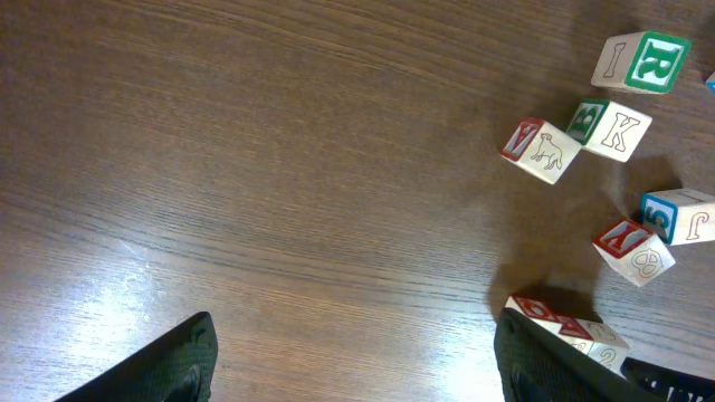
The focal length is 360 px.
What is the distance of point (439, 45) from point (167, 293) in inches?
10.55

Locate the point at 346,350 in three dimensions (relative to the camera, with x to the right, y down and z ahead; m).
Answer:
(-0.010, 0.124, 0.302)

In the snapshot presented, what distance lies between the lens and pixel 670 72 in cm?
20.5

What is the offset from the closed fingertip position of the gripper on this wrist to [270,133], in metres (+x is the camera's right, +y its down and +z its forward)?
(-0.059, -0.080, 0.149)

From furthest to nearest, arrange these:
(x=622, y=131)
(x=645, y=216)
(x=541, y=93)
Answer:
(x=645, y=216) → (x=541, y=93) → (x=622, y=131)

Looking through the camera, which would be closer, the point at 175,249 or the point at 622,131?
the point at 622,131

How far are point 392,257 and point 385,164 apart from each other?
72mm

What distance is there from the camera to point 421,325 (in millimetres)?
296

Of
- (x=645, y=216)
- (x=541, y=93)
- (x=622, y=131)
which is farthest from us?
(x=645, y=216)

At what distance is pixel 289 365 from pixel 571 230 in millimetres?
251

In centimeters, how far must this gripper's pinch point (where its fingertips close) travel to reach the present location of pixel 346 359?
23.2

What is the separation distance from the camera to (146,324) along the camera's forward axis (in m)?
0.288

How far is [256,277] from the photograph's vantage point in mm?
278

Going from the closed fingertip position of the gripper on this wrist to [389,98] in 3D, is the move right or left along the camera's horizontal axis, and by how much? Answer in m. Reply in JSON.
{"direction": "right", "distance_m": 0.021}

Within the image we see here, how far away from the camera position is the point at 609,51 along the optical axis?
0.738ft

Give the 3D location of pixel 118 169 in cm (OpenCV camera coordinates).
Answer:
(-16.6, -2.3, 24.9)

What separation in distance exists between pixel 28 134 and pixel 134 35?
0.102 m

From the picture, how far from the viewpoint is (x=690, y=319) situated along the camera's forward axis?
303mm

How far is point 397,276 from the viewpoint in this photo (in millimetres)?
281

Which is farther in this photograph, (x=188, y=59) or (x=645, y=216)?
(x=645, y=216)

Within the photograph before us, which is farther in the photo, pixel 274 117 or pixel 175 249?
pixel 175 249

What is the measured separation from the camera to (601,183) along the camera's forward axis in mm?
262

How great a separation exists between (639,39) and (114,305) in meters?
0.398

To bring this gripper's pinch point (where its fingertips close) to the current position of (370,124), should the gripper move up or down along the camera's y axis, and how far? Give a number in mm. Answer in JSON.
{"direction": "up", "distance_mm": 86}

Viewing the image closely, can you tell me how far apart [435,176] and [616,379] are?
202 mm

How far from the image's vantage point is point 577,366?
0.064m

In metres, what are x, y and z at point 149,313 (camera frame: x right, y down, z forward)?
(-0.167, 0.088, 0.285)
